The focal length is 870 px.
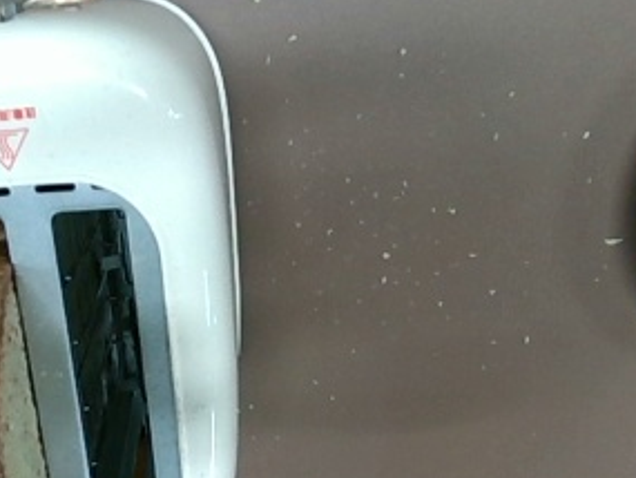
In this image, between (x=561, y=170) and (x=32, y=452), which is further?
(x=561, y=170)

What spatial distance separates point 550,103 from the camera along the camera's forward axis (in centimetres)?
45.8

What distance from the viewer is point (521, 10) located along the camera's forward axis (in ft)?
1.45

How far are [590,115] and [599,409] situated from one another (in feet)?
0.56

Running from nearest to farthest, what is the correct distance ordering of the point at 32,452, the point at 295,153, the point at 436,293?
the point at 32,452 → the point at 295,153 → the point at 436,293

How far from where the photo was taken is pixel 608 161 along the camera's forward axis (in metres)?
0.47

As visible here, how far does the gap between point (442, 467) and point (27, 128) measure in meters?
0.34

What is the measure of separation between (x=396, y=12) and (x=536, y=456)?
26.8 cm

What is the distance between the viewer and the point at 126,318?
323 millimetres

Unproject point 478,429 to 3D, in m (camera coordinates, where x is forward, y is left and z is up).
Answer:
(0.512, -0.093, -0.112)

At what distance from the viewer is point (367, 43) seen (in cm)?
43.8

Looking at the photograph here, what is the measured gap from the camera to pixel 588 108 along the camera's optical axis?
460 millimetres

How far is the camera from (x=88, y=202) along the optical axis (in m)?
0.28

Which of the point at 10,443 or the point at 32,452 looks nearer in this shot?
the point at 10,443

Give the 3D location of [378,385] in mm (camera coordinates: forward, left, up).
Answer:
(495, -33, -84)

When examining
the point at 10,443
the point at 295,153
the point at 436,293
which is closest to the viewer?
the point at 10,443

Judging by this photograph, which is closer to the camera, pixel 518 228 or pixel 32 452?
pixel 32 452

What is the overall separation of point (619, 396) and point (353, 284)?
17.1cm

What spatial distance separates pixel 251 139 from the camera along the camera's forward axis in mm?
445

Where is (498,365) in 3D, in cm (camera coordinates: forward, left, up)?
(50.0, -10.0, -7.2)

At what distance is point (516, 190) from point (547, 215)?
2.3 cm

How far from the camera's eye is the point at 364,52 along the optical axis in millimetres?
439

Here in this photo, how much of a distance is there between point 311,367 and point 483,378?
3.87 inches
